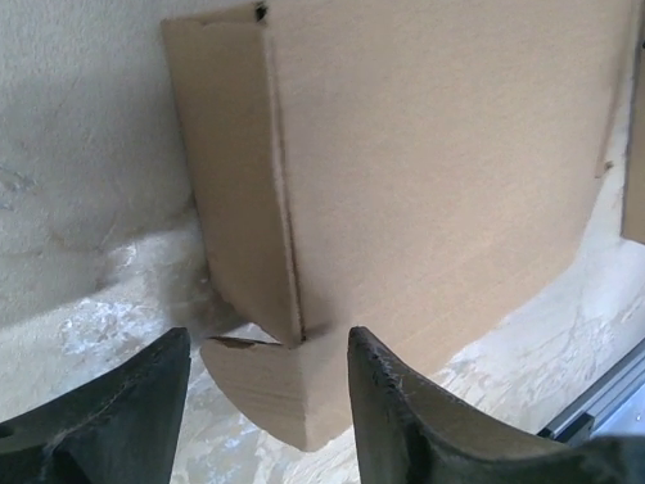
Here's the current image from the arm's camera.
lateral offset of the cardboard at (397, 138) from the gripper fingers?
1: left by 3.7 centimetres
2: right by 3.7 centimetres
2
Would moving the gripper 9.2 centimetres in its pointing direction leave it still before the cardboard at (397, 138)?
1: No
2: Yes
1
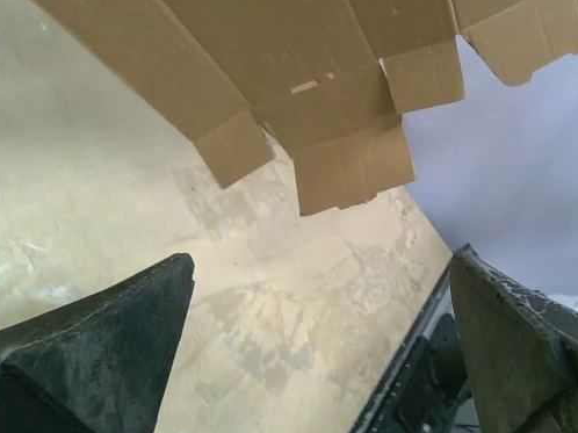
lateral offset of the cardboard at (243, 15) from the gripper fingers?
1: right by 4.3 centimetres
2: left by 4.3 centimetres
2
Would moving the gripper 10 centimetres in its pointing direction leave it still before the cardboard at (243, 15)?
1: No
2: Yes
2
